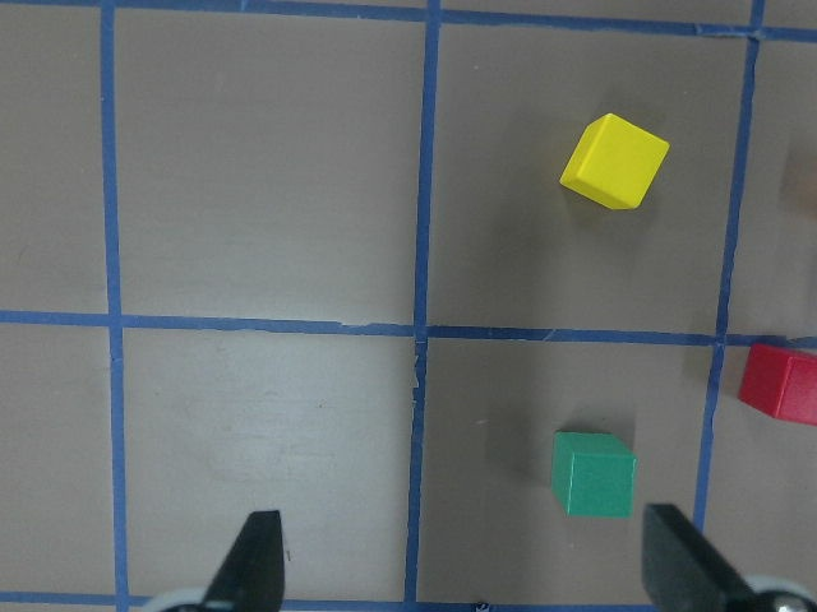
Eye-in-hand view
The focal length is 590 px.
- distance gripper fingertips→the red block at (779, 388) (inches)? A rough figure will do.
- Around 15 in to the red block at (779, 388).
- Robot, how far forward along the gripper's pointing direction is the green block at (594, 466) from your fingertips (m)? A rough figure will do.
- It's 0.27 m.
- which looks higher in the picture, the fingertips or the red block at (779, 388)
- In the picture, the red block at (779, 388) appears higher than the fingertips.
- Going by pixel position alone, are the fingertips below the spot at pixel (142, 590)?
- No.
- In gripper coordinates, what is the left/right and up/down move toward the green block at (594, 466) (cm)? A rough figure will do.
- Move the gripper 12 cm right and 9 cm down.
